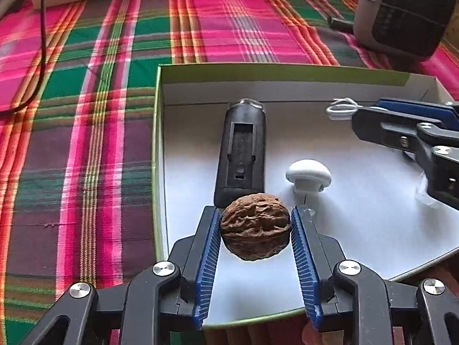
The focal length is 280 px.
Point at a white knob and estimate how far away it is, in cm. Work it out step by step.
Location: (309, 175)
Edges: (292, 186), (325, 166)
Apparent span = √((325 − 292)² + (186 − 166)²) = 39 px
Physical span ≈ 2.1 cm
Depth = focal length × physical span / apparent span = 280 × 2.1 / 39 = 15.1 cm
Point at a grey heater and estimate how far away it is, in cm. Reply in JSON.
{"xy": [407, 3], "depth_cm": 24.5}
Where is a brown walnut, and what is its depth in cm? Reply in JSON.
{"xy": [256, 226], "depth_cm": 10.9}
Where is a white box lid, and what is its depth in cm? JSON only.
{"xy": [370, 225], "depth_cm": 15.8}
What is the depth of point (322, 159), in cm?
18.3
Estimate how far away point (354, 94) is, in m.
0.219
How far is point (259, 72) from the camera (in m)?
0.186
